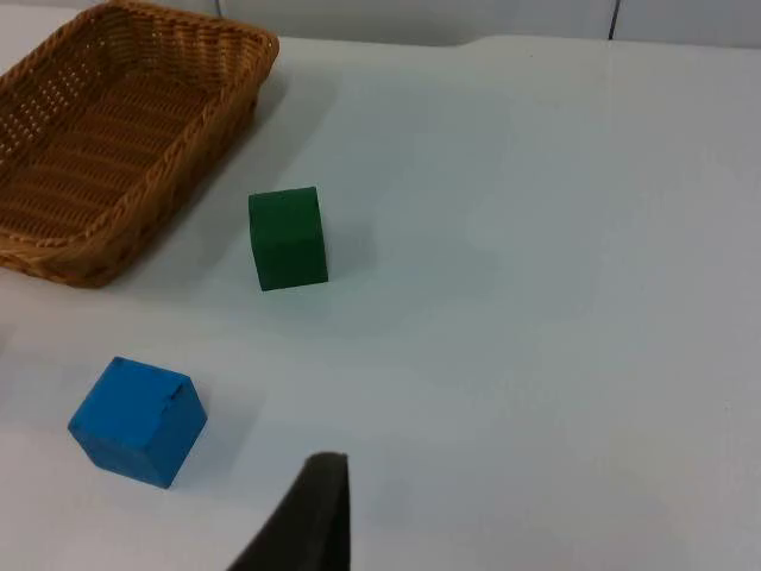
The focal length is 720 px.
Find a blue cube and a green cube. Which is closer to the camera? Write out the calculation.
Blue cube: at (137, 421), depth ≈ 39.3 cm
Green cube: at (288, 236), depth ≈ 48.3 cm
Comparison: 39.3 < 48.3
Answer: blue cube
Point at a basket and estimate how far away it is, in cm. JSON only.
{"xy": [108, 132], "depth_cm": 62.1}
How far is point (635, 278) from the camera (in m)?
0.508
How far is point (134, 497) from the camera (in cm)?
41.8
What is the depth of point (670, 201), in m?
0.557
